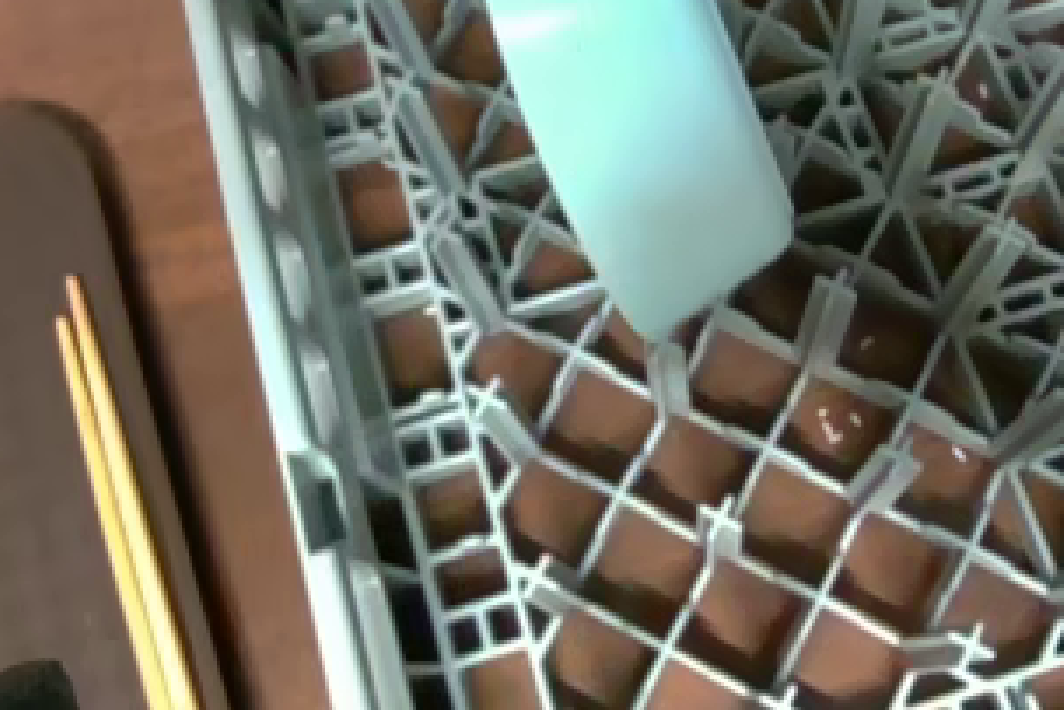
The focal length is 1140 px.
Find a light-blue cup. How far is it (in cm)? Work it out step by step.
Pixel: (624, 68)
Edges: (535, 148), (741, 69)
Size in the image = sqrt((741 - 535)**2 + (148 - 69)**2) = 221 px
True size ~ 5.1 cm
Distance from the camera = focal length * true size / size in the image = 1140 * 5.1 / 221 = 26.3 cm
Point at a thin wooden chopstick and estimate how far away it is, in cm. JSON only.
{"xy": [64, 330], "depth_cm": 42.6}
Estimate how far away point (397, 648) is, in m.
0.33
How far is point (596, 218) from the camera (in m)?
0.26
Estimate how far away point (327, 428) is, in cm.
34.8
